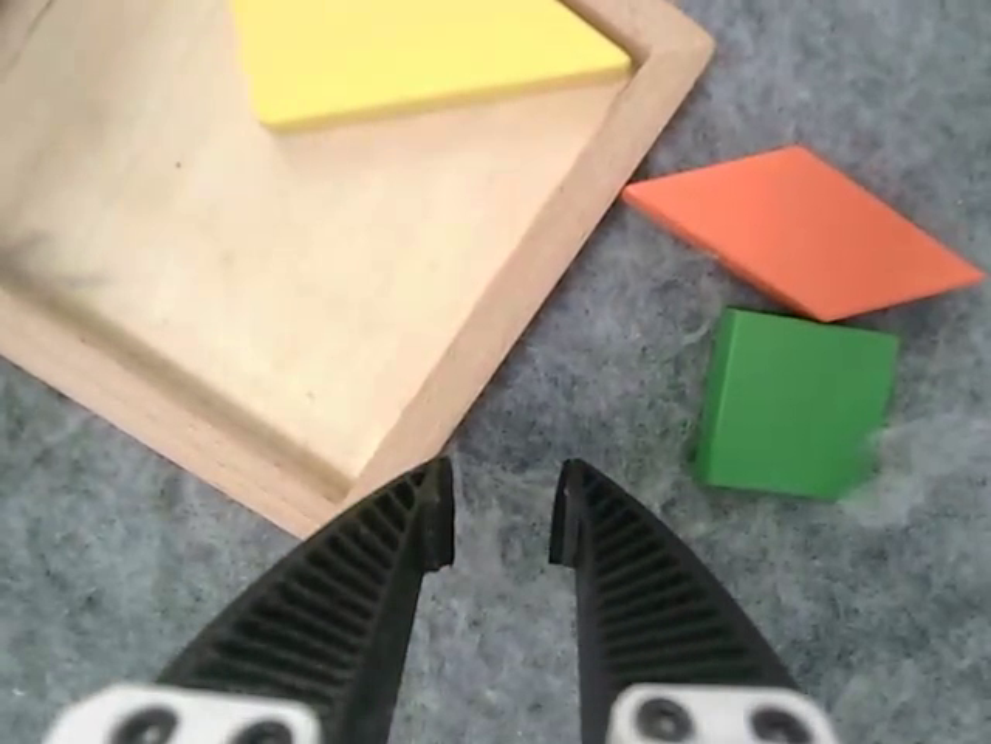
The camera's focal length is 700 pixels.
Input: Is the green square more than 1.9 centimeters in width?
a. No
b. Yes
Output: b
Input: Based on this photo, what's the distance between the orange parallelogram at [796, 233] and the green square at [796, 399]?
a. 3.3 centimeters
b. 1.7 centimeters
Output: a
